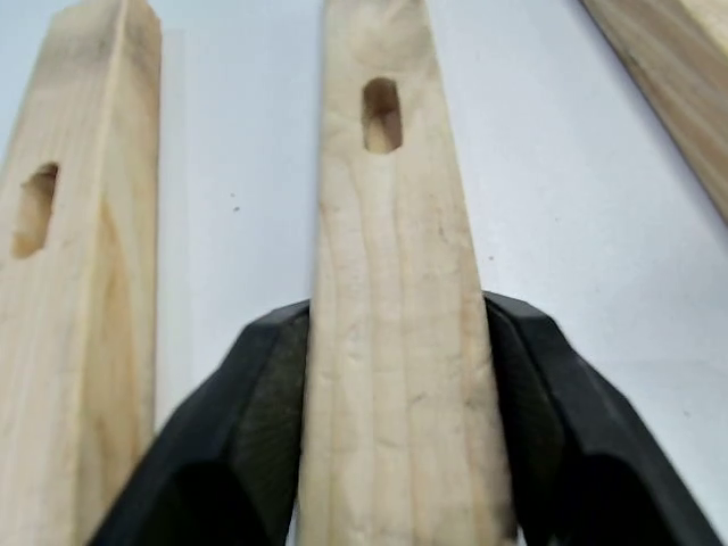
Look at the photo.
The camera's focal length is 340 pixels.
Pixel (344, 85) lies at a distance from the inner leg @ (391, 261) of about six centimetres.
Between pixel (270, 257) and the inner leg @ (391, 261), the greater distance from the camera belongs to pixel (270, 257).
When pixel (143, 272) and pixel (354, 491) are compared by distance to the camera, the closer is pixel (354, 491).
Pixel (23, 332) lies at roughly nine centimetres from the camera.
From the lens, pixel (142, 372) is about ten centimetres away.
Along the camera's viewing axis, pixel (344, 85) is eleven centimetres out.
